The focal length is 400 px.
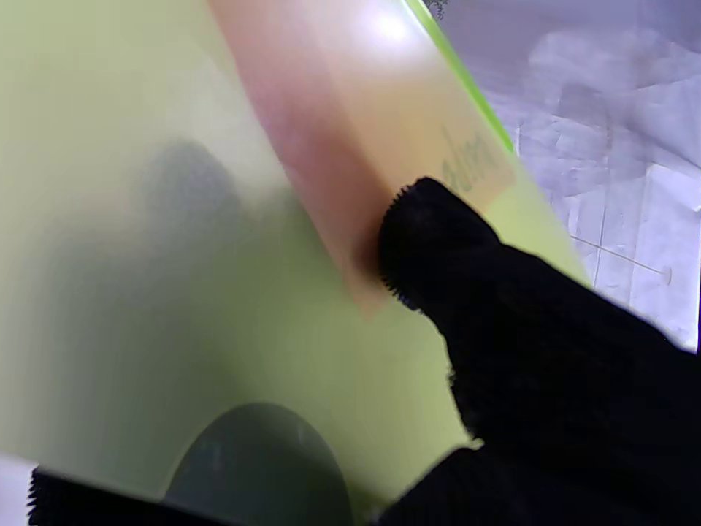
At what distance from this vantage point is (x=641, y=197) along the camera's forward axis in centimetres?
79.2

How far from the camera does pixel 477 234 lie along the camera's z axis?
0.082 meters

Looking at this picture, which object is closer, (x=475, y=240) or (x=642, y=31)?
(x=475, y=240)

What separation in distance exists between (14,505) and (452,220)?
0.548m

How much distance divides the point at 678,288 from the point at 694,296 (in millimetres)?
38

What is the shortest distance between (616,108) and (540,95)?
0.157 m

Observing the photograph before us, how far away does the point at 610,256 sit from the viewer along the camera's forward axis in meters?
0.743

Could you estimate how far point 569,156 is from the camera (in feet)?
2.487

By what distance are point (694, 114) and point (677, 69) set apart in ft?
0.312

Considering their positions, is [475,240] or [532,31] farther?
[532,31]

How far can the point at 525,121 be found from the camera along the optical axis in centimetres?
74.7

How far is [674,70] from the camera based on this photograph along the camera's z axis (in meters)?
0.863

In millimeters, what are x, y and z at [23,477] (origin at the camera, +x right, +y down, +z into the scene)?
(-356, 235, 386)

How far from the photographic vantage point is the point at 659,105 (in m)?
0.841

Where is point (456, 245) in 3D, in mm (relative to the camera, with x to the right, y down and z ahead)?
(20, -3, 81)

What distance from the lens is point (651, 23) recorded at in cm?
88.5

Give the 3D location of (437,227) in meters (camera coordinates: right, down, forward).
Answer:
(0.018, -0.007, 0.086)

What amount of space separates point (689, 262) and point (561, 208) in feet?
0.948

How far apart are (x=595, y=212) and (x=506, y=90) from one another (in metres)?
0.265

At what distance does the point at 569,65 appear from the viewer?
0.811 meters
